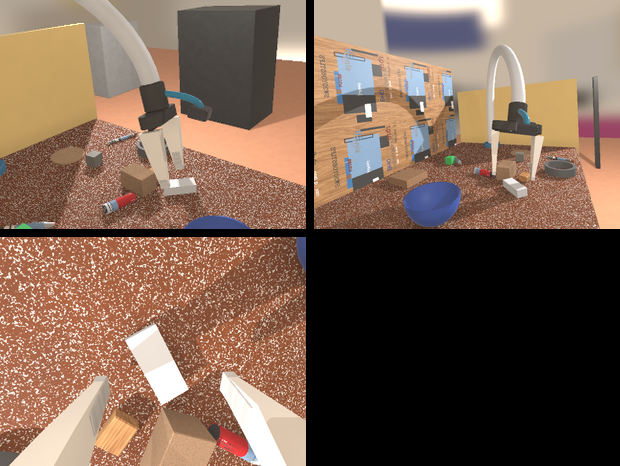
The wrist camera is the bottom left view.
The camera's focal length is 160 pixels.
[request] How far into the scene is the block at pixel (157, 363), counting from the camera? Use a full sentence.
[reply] From where the picture was taken, the block at pixel (157, 363) is about 0.149 metres away.
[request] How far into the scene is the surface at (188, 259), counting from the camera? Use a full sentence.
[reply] From where the picture was taken, the surface at (188, 259) is about 0.159 metres away.
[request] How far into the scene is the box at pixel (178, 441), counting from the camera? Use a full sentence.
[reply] From where the picture was taken, the box at pixel (178, 441) is about 0.140 metres away.
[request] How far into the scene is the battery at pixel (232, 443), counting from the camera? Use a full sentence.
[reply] From where the picture was taken, the battery at pixel (232, 443) is about 0.178 metres away.
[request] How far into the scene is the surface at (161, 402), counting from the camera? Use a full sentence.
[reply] From where the picture was taken, the surface at (161, 402) is about 0.156 metres away.
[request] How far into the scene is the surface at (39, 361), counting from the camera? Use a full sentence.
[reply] From where the picture was taken, the surface at (39, 361) is about 0.150 metres away.
